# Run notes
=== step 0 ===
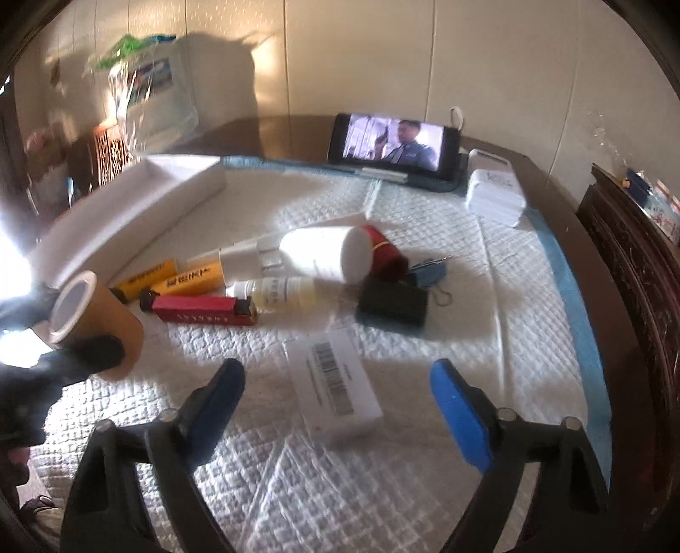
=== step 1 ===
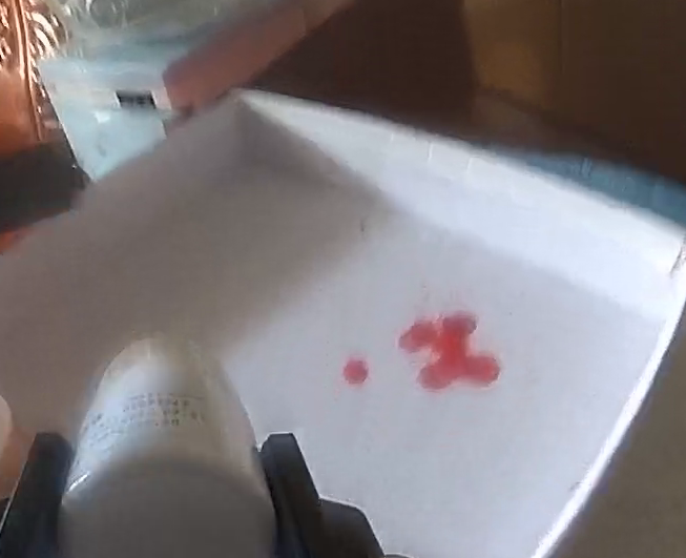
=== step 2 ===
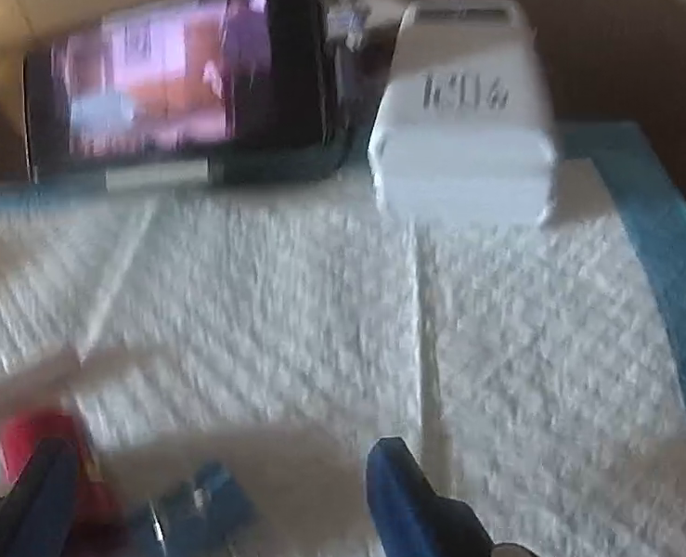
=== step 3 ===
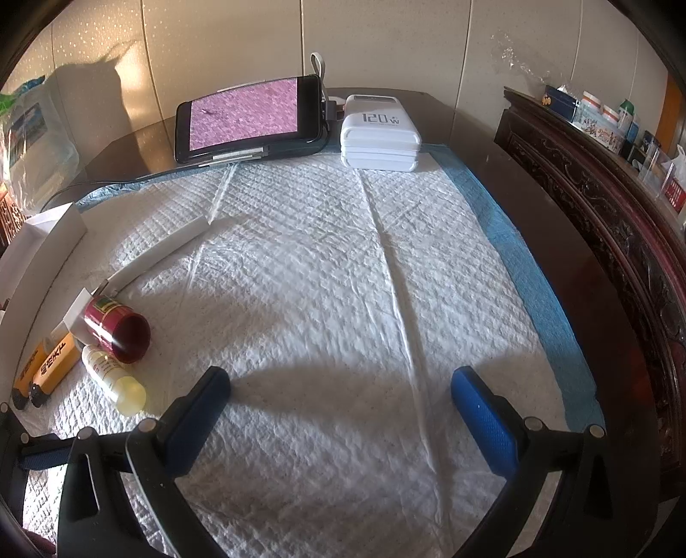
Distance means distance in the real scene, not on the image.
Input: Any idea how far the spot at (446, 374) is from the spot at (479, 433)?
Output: approximately 0.037 metres
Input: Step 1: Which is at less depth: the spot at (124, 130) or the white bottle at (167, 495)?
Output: the white bottle at (167, 495)
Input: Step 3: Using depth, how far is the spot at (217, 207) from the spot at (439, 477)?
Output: approximately 0.222 metres
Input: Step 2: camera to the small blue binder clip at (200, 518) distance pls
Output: approximately 0.130 metres
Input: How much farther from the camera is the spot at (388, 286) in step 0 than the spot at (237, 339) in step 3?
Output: 0.038 metres
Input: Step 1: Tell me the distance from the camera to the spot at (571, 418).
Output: approximately 0.208 metres
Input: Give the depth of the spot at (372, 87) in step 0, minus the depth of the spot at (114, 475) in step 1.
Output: 0.433 metres
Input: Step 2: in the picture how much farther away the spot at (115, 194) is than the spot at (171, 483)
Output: approximately 0.111 metres
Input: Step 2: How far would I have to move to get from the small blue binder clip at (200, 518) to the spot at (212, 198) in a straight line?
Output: approximately 0.153 metres
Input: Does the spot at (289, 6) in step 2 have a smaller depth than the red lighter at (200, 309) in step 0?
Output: no
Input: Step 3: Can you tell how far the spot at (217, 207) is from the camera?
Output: approximately 0.185 metres
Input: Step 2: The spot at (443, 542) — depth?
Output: approximately 0.078 metres
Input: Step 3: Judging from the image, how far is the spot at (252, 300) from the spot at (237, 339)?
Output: approximately 0.023 metres
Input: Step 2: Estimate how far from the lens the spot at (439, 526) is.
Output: approximately 0.082 metres
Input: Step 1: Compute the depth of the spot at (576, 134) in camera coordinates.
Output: approximately 0.335 metres
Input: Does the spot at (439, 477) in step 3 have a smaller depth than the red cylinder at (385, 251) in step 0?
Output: yes
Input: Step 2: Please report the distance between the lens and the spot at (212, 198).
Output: approximately 0.248 metres
